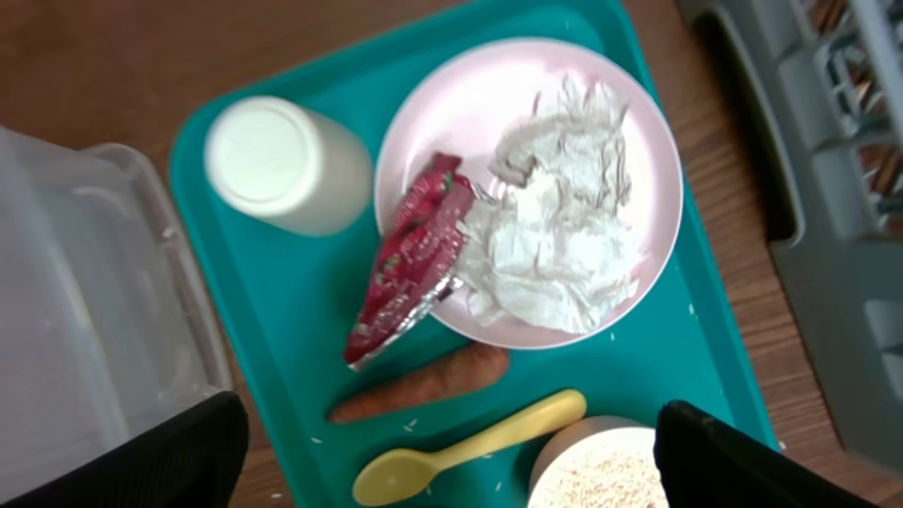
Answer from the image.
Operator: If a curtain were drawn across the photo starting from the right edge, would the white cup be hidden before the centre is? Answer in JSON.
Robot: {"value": "no"}
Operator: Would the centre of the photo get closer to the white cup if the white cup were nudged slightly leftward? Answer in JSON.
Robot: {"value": "no"}
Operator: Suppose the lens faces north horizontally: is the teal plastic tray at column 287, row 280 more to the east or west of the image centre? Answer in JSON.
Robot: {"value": "west"}
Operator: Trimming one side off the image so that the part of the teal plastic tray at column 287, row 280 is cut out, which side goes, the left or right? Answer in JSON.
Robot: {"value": "left"}
